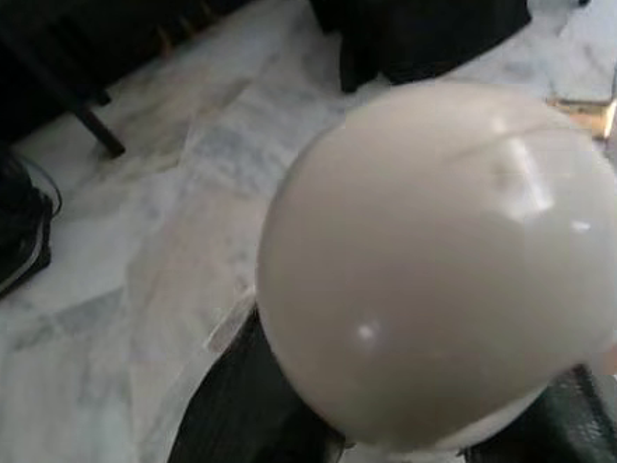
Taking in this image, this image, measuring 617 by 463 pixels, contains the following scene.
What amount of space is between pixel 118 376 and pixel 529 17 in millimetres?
1121

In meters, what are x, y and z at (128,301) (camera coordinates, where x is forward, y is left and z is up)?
(1.187, 0.365, -0.142)

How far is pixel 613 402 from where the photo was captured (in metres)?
0.06

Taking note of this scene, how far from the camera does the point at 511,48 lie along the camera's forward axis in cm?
118.7

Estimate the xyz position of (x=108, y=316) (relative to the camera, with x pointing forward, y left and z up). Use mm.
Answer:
(1184, 404, -173)

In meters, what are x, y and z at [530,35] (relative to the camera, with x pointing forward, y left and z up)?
(1.186, -0.477, 0.421)

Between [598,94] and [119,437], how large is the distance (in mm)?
1070

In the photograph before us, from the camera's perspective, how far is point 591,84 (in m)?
1.05

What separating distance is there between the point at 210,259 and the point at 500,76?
70.5 cm

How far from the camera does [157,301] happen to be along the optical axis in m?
1.16

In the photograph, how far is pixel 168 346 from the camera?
1.08 metres

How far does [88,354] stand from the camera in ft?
3.76

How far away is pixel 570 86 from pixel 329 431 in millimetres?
1167

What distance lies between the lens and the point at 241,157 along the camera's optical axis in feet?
4.29

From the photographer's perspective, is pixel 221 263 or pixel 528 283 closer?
pixel 528 283

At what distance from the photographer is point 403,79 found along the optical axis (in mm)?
1207

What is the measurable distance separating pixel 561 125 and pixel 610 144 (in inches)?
40.73

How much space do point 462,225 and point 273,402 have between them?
2.9cm

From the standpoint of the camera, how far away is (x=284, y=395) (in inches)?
2.55
